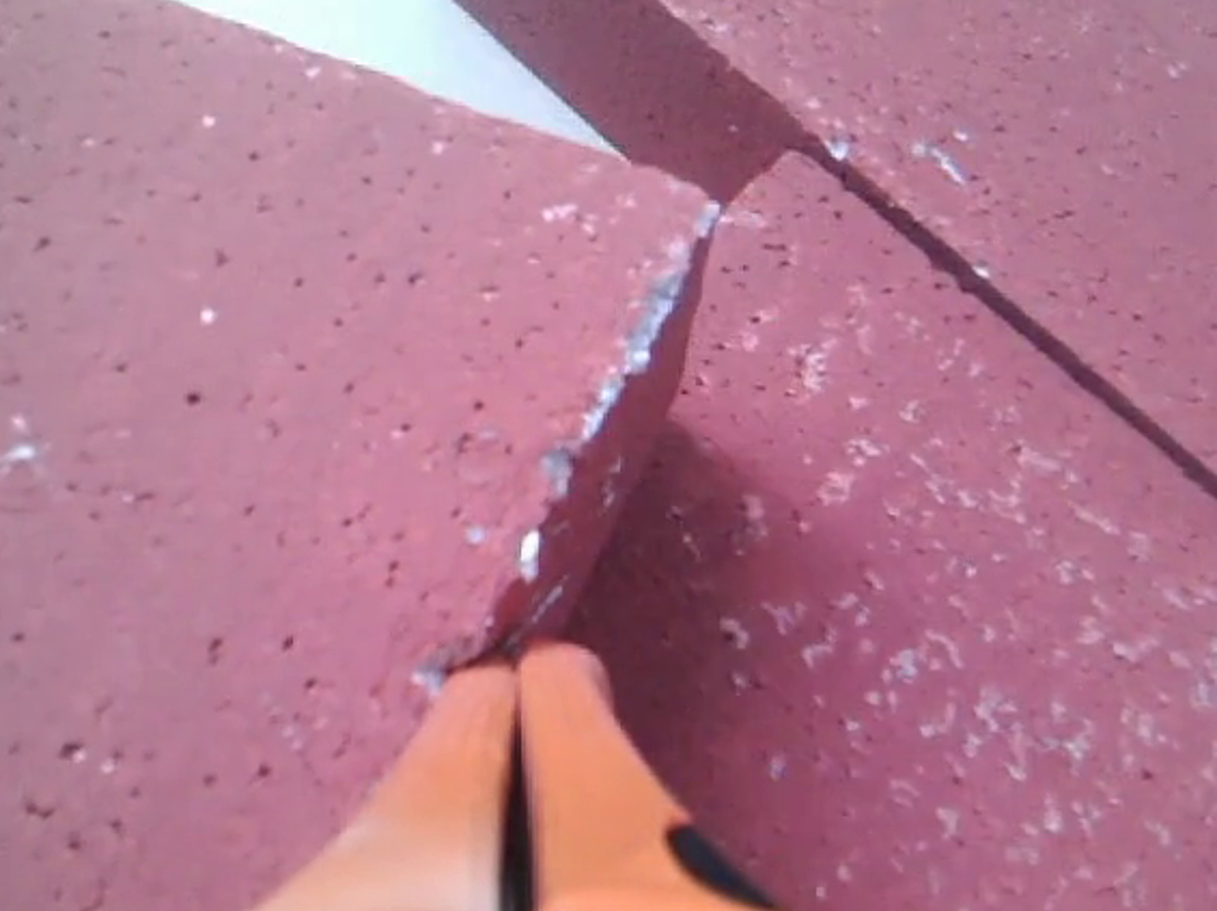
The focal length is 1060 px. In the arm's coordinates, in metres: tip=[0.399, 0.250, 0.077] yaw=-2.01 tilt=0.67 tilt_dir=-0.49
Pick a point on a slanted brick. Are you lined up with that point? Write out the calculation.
Slanted brick: at (203, 403)
Where the gripper would land if it went straight down: (500, 743)
Offset right in the picture: about -0.038 m
Offset up in the picture: about 0.037 m
Picture right, in the arm's axes = (cos(yaw), sin(yaw)) = (cos(-2.01), sin(-2.01)) = (-0.425, -0.905)
Picture up, in the arm's axes = (-sin(yaw), cos(yaw)) = (0.905, -0.425)
Move = offset right * picture right + offset up * picture up = -0.038 * (-0.425, -0.905) + 0.037 * (0.905, -0.425) = (0.050, 0.019) m
Target = tip + move = (0.399, 0.250) + (0.050, 0.019) = (0.449, 0.269) m
Distance to move = sqrt(0.050^2 + 0.019^2) = 0.053 m
Lined up (within 0.02 m)? 0.053 >= 0.02, so no
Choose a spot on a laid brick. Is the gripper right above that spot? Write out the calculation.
Laid brick: at (875, 621)
Where the gripper would land if it went straight down: (500, 743)
Offset right in the picture: about 0.064 m
Offset up in the picture: about 0.021 m
Picture right, in the arm's axes = (cos(yaw), sin(yaw)) = (cos(-2.01), sin(-2.01)) = (-0.425, -0.905)
Picture up, in the arm's axes = (-sin(yaw), cos(yaw)) = (0.905, -0.425)
Move = offset right * picture right + offset up * picture up = 0.064 * (-0.425, -0.905) + 0.021 * (0.905, -0.425) = (-0.008, -0.067) m
Target = tip + move = (0.399, 0.250) + (-0.008, -0.067) = (0.391, 0.183) m
Distance to move = sqrt((-0.008)^2 + (-0.067)^2) = 0.067 m
Lined up (within 0.02 m)? 0.067 >= 0.02, so no
